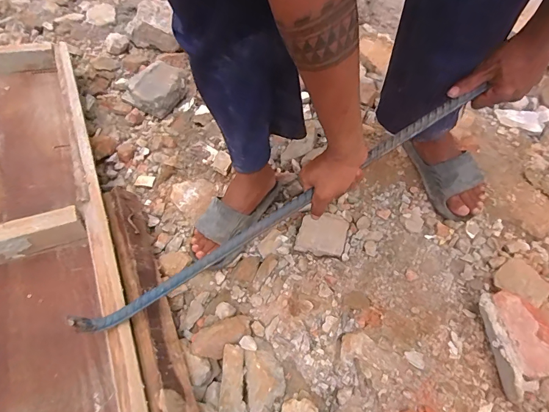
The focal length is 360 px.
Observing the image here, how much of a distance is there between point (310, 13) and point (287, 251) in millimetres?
429

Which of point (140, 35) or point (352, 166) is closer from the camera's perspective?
point (352, 166)

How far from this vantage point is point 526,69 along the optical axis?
0.507 m

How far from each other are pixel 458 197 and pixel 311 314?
381 mm

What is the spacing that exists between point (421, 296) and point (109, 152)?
780 millimetres

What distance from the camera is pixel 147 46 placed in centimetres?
113.9

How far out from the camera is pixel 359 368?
0.517 meters

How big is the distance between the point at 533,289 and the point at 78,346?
30.47 inches

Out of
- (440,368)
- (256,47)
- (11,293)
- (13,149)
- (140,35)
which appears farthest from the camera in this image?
(140,35)

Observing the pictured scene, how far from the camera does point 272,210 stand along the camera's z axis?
754 mm

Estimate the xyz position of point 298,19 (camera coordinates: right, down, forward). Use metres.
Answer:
(0.023, -0.172, 0.332)

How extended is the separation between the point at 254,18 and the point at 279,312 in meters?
0.446

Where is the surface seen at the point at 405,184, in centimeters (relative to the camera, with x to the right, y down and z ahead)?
(28.9, -4.7, 77.2)

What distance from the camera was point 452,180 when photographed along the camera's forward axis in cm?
70.5

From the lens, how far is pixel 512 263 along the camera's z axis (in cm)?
65.9

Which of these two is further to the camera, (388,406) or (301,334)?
(301,334)

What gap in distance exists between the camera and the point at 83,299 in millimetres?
611

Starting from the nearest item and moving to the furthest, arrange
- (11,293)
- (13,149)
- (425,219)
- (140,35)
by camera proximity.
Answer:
(11,293) → (425,219) → (13,149) → (140,35)

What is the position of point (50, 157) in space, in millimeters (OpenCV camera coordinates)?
(-484, -104, 784)

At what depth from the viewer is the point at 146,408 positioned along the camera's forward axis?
472mm

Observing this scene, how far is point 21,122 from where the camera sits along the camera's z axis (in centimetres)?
84.4

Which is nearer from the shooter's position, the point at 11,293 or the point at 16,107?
the point at 11,293

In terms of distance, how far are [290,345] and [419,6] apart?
1.788 feet
